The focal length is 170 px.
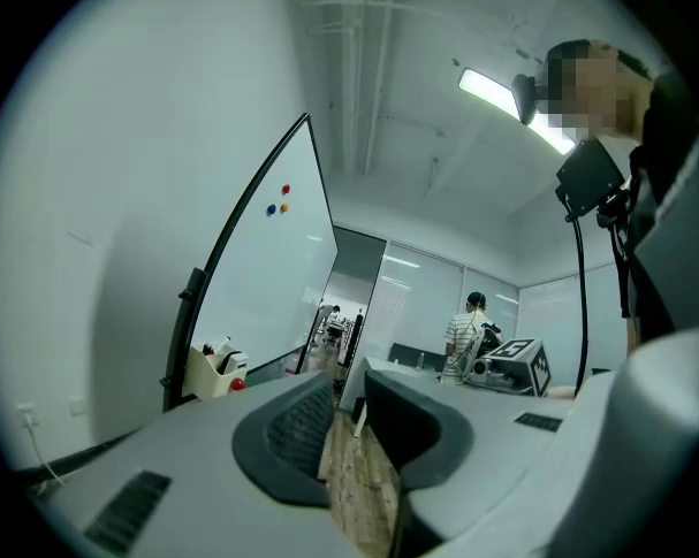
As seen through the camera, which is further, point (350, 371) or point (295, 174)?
point (350, 371)

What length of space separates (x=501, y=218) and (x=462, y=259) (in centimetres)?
133.1

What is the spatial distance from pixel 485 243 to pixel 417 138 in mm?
1839

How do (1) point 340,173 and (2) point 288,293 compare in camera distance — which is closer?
(2) point 288,293

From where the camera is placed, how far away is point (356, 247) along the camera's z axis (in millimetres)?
2537

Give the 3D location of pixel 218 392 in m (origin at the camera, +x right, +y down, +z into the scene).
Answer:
(-0.261, 0.225, 0.256)

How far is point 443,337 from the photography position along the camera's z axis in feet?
6.653

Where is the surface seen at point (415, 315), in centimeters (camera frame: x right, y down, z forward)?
(83.3, 46.6, 209.4)

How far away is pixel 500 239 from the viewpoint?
232.2 cm

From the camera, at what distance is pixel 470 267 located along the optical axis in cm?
220.1

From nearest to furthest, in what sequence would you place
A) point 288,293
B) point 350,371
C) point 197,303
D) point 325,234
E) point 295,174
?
point 197,303
point 295,174
point 288,293
point 325,234
point 350,371

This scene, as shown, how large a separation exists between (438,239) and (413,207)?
1.961 ft

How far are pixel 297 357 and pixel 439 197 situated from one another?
3.150 meters

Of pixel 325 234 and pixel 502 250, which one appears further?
pixel 502 250

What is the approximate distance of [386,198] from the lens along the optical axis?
2.424m

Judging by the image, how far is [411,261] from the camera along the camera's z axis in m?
2.238

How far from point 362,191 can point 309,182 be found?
2.104 m

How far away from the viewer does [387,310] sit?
2.114m

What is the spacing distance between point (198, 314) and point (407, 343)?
7.044ft

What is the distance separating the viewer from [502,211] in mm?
2306

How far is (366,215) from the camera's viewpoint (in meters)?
2.360

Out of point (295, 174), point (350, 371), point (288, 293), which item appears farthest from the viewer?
point (350, 371)

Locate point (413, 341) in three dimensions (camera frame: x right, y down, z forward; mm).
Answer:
(809, 779, 2026)
